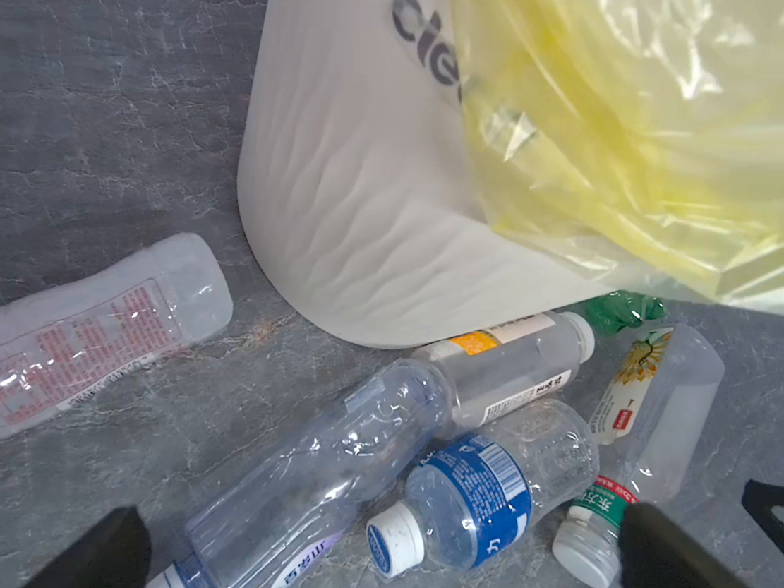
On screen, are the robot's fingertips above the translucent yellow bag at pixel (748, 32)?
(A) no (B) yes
A
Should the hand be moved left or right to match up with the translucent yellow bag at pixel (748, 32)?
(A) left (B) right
B
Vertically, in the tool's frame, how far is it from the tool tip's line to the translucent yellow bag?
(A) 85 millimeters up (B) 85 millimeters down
A
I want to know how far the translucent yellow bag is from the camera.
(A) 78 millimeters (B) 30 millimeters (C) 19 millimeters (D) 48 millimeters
A
